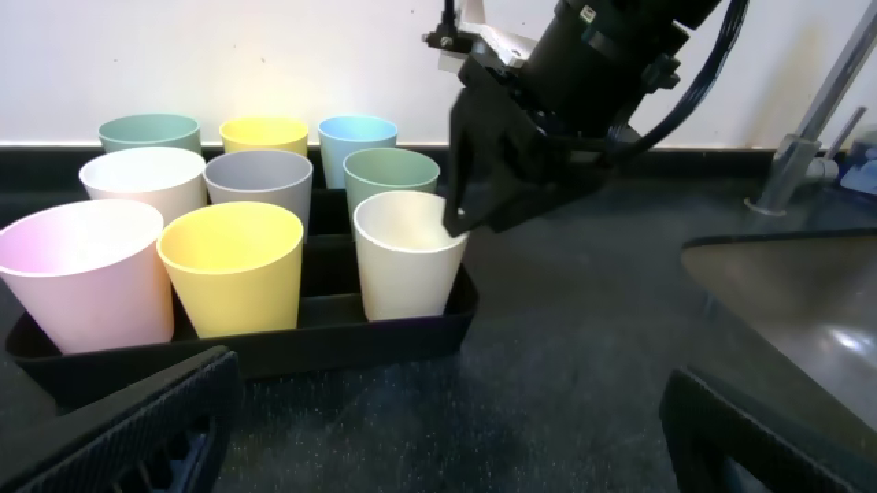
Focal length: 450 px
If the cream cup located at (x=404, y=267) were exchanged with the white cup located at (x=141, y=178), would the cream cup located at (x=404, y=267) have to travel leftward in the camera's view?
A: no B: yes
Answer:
B
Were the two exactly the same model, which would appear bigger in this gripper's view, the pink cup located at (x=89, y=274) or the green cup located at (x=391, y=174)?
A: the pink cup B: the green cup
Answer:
A
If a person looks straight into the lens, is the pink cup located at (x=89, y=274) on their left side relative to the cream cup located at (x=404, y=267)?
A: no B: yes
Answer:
A
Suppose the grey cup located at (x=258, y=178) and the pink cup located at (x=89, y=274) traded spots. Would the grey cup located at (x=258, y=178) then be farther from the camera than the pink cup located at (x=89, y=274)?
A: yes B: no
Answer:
B
